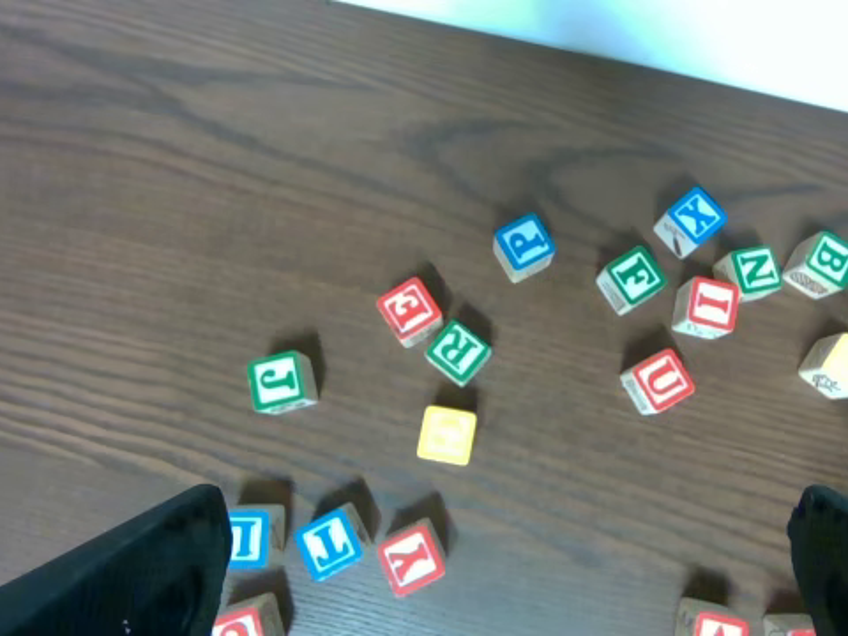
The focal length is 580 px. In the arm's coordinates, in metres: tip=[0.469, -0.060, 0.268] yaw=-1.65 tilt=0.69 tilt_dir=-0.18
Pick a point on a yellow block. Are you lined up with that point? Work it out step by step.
Yellow block: pixel (449, 423)
Where the gripper would land if lowered straight down: (468, 470)
Error right in the picture ≈ -0.011 m
Error up in the picture ≈ 0.027 m
Picture right, in the arm's axes = (cos(yaw), sin(yaw)) = (cos(-1.65), sin(-1.65)) = (-0.079, -0.997)
Picture up, in the arm's axes = (-sin(yaw), cos(yaw)) = (0.997, -0.079)
Move = error right × picture right + error up × picture up = -0.011 × (-0.079, -0.997) + 0.027 × (0.997, -0.079) = (0.028, 0.009) m
Goal = tip + move = (0.469, -0.060) + (0.028, 0.009) = (0.497, -0.051) m
Length of the move = √(0.028² + 0.009²) = 0.029 m
Lined up (within 0.02 m)? 0.029 ≥ 0.02, so no
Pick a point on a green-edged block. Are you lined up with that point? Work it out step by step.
Green-edged block: pixel (460, 352)
Where the gripper would land if lowered straight down: (468, 470)
Error right in the picture ≈ -0.006 m
Error up in the picture ≈ 0.069 m
Picture right, in the arm's axes = (cos(yaw), sin(yaw)) = (cos(-1.65), sin(-1.65)) = (-0.079, -0.997)
Picture up, in the arm's axes = (-sin(yaw), cos(yaw)) = (0.997, -0.079)
Move = error right × picture right + error up × picture up = -0.006 × (-0.079, -0.997) + 0.069 × (0.997, -0.079) = (0.069, 0.001) m
Goal = tip + move = (0.469, -0.060) + (0.069, 0.001) = (0.538, -0.059) m
Length of the move = √(0.069² + 0.001²) = 0.069 m
Lined up (within 0.02 m)? 0.069 ≥ 0.02, so no
